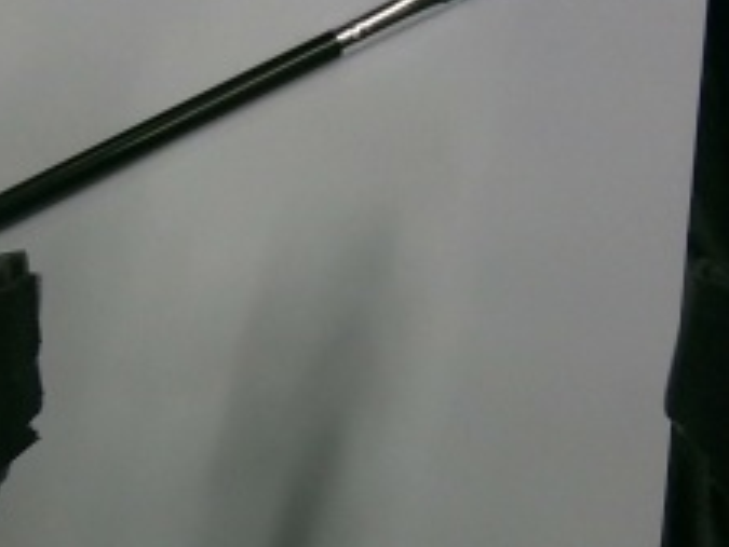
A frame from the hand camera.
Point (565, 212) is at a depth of 7.7 inches.
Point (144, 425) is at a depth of 6.3 inches.
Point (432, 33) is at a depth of 7.8 inches.
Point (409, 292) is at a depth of 7.1 inches.
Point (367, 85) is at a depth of 7.5 inches.
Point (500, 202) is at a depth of 7.5 inches.
